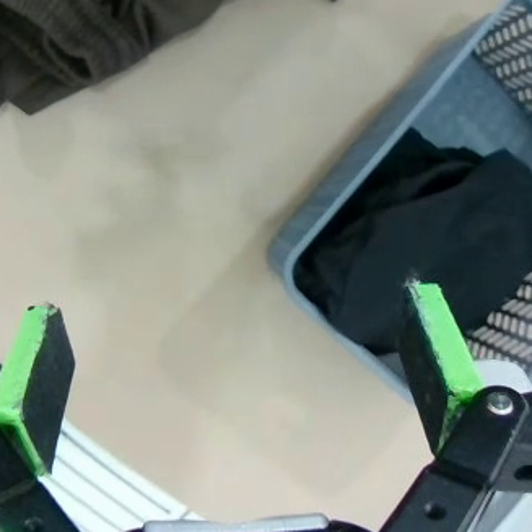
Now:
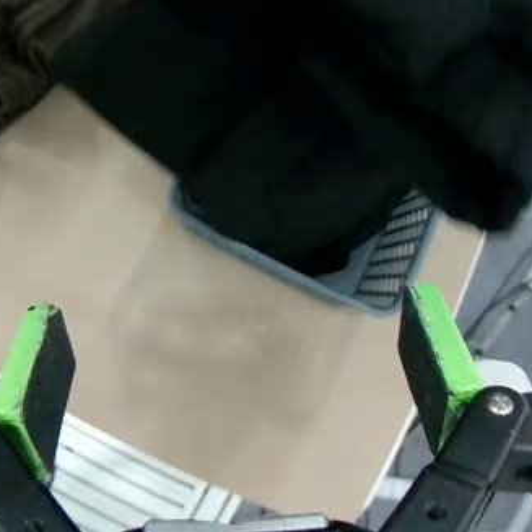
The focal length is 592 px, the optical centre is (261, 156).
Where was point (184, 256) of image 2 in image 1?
[261, 296]
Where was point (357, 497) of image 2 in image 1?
out of view
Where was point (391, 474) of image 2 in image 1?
hidden
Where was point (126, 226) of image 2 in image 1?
[202, 247]
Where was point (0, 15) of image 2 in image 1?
out of view
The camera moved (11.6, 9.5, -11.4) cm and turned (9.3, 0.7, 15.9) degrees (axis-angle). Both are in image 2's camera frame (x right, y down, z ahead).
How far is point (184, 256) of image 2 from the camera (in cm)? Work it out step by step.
Same point in image 1: (261, 296)
Lens distortion: small
With the camera's turn undone = (261, 296) rotated by (-9.3, -0.7, -15.9) degrees = (308, 396)
Shift in y = 396 - 256 = 140 px
Pixels from centre = 396 - 156 = 240 px
Depth = (focal length * move down - pixels from centre * move ahead) / shift = (592 * 9.5 - 240 * (-11.4)) / 140 = (5624 - (-2736)) / 140 = 8360 / 140 = 59.7 cm
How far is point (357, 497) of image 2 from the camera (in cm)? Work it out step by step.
Same point in image 1: out of view, so can't triangulate
Depth ~ 55.0 cm
